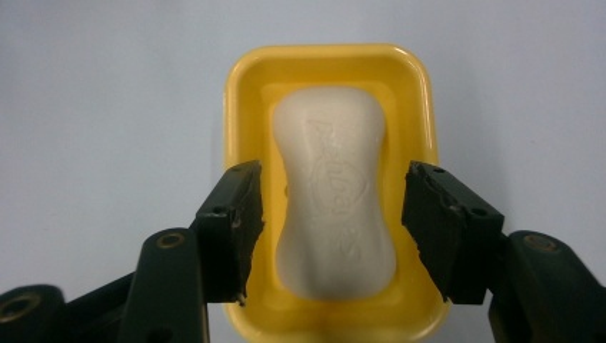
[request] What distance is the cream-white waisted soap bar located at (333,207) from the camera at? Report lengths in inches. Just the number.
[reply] 4.9
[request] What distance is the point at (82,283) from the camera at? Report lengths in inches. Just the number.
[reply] 6.3
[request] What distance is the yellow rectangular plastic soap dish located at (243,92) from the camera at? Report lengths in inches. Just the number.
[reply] 5.7
